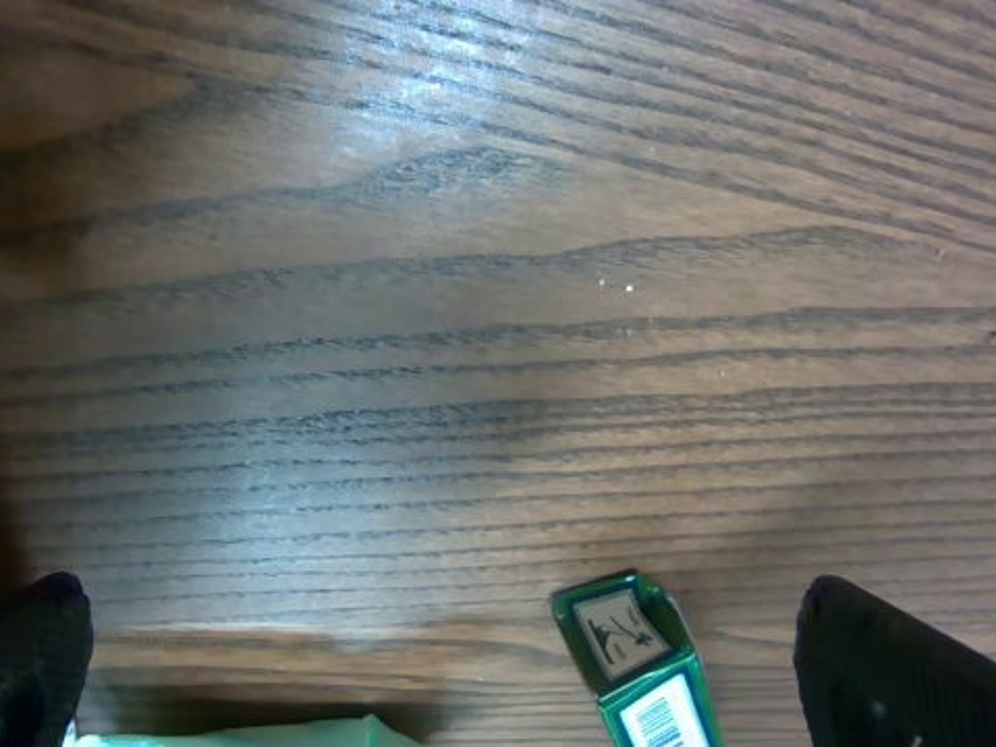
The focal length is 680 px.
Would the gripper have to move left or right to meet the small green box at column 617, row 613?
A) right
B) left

A

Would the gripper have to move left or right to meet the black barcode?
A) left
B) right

B

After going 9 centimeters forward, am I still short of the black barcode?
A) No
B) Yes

A

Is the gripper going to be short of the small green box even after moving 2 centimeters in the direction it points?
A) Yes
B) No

A

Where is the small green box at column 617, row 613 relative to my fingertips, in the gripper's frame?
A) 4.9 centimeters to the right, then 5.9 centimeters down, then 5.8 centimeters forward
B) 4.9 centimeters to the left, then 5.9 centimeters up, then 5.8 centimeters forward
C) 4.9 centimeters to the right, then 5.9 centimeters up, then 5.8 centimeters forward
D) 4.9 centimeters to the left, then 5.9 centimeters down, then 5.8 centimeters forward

A

